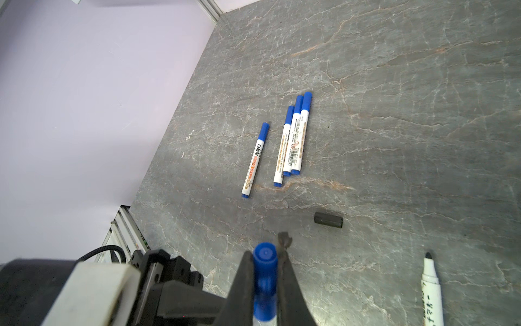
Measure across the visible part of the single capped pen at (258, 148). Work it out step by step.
True size ≈ 13.7 cm
Edges: (244, 197), (266, 122)
Apparent size = √((266 − 244)² + (197 − 122)²) = 78 px
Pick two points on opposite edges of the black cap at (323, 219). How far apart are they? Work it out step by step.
True size ≈ 3.5 cm
Edges: (314, 217), (342, 223)
Apparent size = √((342 − 314)² + (223 − 217)²) = 29 px
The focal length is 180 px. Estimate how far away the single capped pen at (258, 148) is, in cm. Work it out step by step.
Distance from the camera = focal length × true size / apparent size = 180 × 13.7 / 78 = 31.6 cm
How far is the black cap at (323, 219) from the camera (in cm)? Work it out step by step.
Distance from the camera = focal length × true size / apparent size = 180 × 3.5 / 29 = 21.7 cm
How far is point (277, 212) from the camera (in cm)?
29.1
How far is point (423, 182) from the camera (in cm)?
20.3
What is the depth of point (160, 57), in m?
0.584
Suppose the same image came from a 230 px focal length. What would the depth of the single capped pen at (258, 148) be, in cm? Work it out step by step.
Distance from the camera = focal length × true size / apparent size = 230 × 13.7 / 78 = 40.4 cm
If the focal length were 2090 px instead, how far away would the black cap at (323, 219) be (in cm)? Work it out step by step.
Distance from the camera = focal length × true size / apparent size = 2090 × 3.5 / 29 = 252.2 cm
